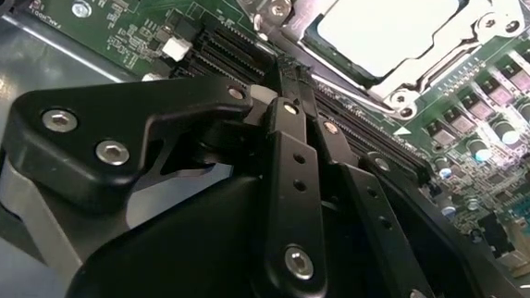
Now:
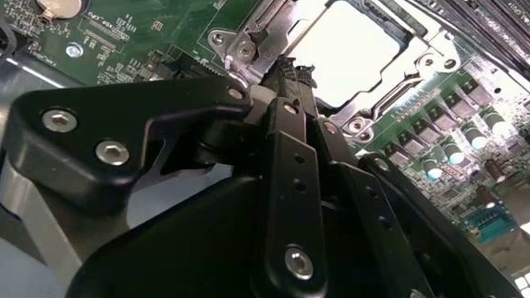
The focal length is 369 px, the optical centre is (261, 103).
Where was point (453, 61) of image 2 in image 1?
[517, 23]
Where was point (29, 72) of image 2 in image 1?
[30, 34]
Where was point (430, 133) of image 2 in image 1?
[483, 108]
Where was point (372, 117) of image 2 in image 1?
[418, 90]
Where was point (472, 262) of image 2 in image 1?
on the gripper
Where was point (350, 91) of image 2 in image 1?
[395, 58]
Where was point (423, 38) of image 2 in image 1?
out of view
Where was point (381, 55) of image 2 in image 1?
[436, 15]
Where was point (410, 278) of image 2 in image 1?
on the gripper
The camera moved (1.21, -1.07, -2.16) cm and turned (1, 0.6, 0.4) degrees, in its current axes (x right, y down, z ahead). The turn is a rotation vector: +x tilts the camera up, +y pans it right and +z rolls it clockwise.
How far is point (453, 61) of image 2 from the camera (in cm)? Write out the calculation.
Match in image 1: (517, 23)
Lens distortion: small
Without the rotation = (517, 23) rotated by (-1, -0.6, -0.4) degrees = (510, 29)
Parallax in x = 510 - 453 = 57 px
Pixels from centre = 510 - 261 = 249 px
Depth = (focal length × move right - pixels from centre × move ahead) / parallax = (369 × 1.21 - 249 × (-2.16)) / 57 = (446.49 - (-537.84)) / 57 = 984.33 / 57 = 17.3 cm
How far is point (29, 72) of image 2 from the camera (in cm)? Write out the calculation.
Match in image 1: (30, 34)
Lens distortion: small
Without the rotation = (30, 34) rotated by (-1, -0.6, -0.4) degrees = (25, 42)
Parallax in y = 42 - 72 = -30 px
Pixels from centre = 42 - 103 = -61 px
Depth = (focal length × move down - pixels from centre × move ahead) / parallax = (369 × (-1.07) - (-61) × (-2.16)) / (-30) = (-394.83 - 131.76) / (-30) = -526.59 / (-30) = 17.6 cm
